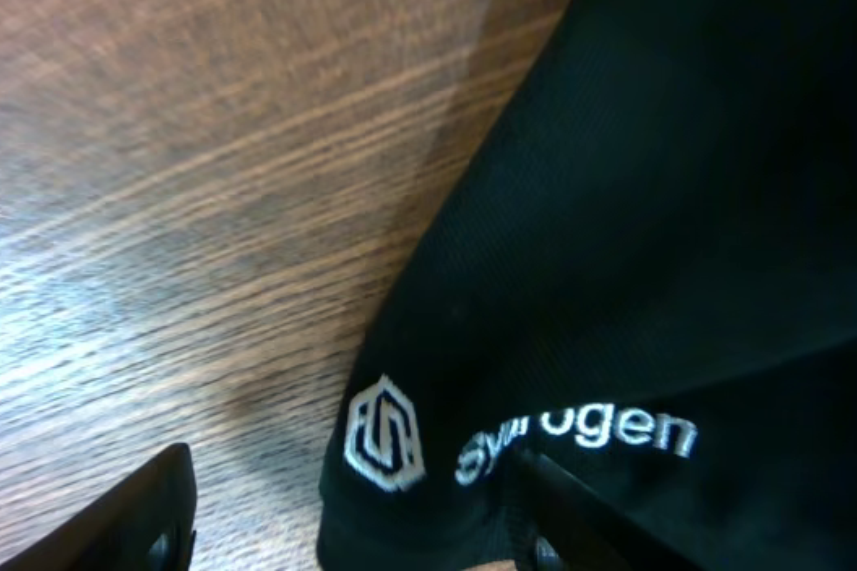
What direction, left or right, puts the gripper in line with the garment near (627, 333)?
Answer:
Right
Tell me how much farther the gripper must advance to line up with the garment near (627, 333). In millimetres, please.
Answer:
9 mm
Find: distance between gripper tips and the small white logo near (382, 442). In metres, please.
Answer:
0.010 m
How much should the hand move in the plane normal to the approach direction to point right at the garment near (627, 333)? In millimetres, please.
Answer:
Right 47 mm, up 24 mm
